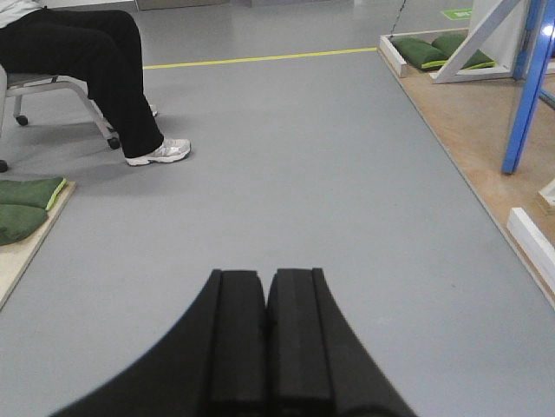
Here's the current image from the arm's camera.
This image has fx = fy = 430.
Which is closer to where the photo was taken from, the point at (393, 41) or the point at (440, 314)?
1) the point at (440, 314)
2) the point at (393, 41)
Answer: 1
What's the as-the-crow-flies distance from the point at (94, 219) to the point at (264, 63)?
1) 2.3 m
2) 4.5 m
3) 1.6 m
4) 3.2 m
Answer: 3
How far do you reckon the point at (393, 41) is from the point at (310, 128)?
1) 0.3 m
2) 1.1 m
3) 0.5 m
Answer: 2
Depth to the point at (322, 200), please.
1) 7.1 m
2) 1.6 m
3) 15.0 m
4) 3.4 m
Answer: 2
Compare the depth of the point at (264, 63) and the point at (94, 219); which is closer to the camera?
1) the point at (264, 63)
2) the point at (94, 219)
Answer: 2
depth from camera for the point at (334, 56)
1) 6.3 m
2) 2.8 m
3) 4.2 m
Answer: 2
